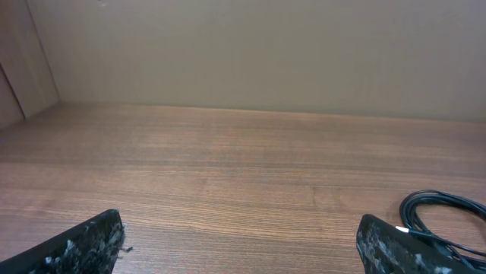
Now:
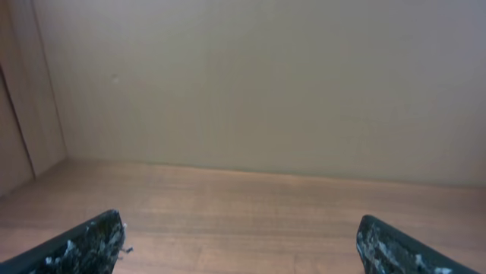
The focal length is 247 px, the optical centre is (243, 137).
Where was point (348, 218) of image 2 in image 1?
[372, 151]
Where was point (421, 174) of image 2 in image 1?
[455, 109]
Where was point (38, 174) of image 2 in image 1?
[28, 117]
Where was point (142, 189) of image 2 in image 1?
[140, 127]
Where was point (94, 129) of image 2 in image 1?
[85, 67]
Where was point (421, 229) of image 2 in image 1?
[457, 161]
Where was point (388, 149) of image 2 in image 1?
[418, 79]
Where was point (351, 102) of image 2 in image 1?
[378, 20]
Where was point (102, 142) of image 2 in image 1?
[95, 82]
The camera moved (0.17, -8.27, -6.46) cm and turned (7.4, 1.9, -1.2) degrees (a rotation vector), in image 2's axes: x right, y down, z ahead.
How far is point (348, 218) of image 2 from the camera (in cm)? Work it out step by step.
Same point in image 1: (372, 151)
Lens distortion: small
With the camera's turn undone = (372, 151) rotated by (-7.4, -1.9, 1.2) degrees = (363, 186)
Shift in y = 186 - 218 = -32 px
Pixels from centre = 186 - 137 = 49 px
Depth = (focal length * move down - pixels from centre * move ahead) / shift = (247 * (-8.27) - 49 * (-6.46)) / (-32) = (-2042.69 - (-316.54)) / (-32) = -1726.15 / (-32) = 53.9 cm
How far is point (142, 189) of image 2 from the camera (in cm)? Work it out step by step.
Same point in image 1: (140, 127)
Lens distortion: small
With the camera's turn undone = (140, 127) rotated by (-7.4, -1.9, 1.2) degrees = (130, 157)
Shift in y = 157 - 189 = -32 px
Pixels from centre = 157 - 137 = 20 px
Depth = (focal length * move down - pixels from centre * move ahead) / shift = (247 * (-8.27) - 20 * (-6.46)) / (-32) = (-2042.69 - (-129.2)) / (-32) = -1913.49 / (-32) = 59.8 cm
